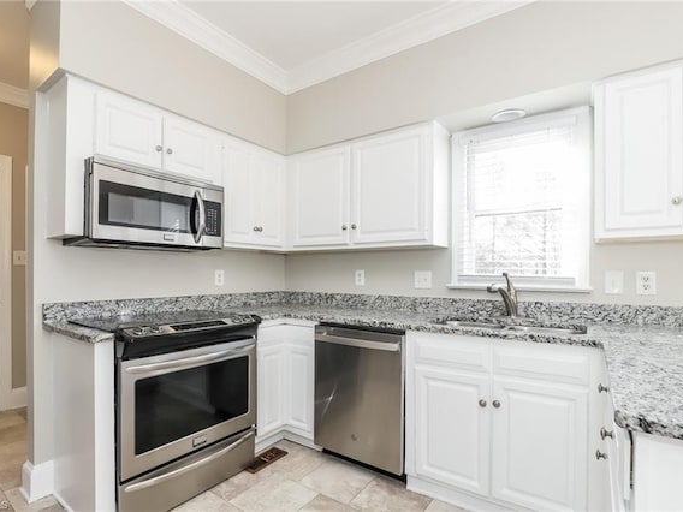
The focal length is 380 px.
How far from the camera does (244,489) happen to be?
6.86 feet

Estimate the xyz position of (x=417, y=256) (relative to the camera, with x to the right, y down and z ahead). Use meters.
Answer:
(0.55, 0.00, 2.74)

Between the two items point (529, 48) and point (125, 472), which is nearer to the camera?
point (125, 472)

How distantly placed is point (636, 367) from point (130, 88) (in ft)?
8.46

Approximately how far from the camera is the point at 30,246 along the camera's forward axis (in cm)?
205

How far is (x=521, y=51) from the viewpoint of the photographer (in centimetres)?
211

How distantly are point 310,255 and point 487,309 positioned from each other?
1.54 m

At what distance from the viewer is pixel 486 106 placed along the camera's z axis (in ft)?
7.32

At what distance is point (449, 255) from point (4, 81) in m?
3.93

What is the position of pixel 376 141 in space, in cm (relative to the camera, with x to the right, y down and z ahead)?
(24, -79, 263)

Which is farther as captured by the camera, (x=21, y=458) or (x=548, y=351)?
(x=21, y=458)

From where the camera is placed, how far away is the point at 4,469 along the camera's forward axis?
230 centimetres

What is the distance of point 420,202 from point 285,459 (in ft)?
6.02

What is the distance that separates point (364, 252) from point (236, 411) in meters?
1.44

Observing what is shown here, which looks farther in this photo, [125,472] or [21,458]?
[21,458]

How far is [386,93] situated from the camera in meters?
2.61

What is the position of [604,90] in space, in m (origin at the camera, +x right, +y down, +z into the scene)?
(1.30, -0.82, 1.89)

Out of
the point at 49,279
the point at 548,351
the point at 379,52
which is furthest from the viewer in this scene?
the point at 379,52

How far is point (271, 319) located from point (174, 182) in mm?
1017

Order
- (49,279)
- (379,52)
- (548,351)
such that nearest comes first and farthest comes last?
(548,351)
(49,279)
(379,52)

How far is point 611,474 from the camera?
3.82 ft

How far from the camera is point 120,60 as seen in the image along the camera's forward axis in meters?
2.09

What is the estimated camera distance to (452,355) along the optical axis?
1952mm
